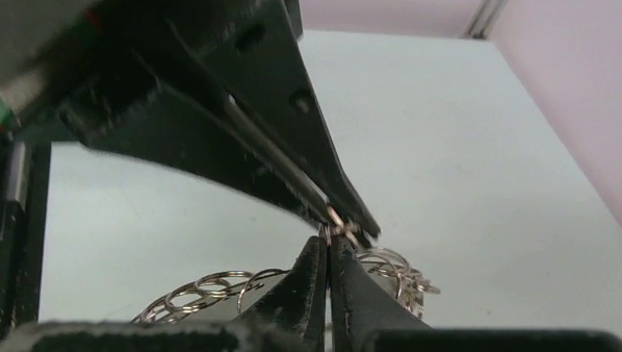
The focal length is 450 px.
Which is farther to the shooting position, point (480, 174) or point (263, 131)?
point (480, 174)

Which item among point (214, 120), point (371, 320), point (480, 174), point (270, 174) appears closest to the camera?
point (371, 320)

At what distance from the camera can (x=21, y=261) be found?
409 millimetres

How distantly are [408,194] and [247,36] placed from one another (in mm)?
477

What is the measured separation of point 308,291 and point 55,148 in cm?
47.3

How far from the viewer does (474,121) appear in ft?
2.206

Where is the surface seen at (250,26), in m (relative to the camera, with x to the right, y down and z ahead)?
(-0.013, -0.031, 0.095)

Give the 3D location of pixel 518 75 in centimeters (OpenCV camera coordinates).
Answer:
(37.1, -17.9, 78.6)

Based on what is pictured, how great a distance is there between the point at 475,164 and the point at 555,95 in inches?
8.87

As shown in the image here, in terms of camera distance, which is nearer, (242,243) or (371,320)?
(371,320)

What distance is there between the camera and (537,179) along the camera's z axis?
625 millimetres

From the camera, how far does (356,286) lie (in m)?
0.096

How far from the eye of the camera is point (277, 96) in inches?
4.70

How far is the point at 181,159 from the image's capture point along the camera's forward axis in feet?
0.393

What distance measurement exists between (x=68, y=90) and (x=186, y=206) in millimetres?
393

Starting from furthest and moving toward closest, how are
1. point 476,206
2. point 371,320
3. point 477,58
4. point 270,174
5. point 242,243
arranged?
point 477,58 > point 476,206 > point 242,243 > point 270,174 > point 371,320

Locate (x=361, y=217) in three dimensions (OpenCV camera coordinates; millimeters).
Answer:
(19, 15, 166)

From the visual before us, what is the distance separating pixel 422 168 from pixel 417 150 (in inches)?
1.19

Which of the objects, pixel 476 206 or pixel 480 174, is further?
pixel 480 174

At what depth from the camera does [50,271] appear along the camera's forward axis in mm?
403

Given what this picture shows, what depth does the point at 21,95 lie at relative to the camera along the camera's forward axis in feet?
0.301

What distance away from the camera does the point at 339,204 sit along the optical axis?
0.158 metres

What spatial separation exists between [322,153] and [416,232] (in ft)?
1.325
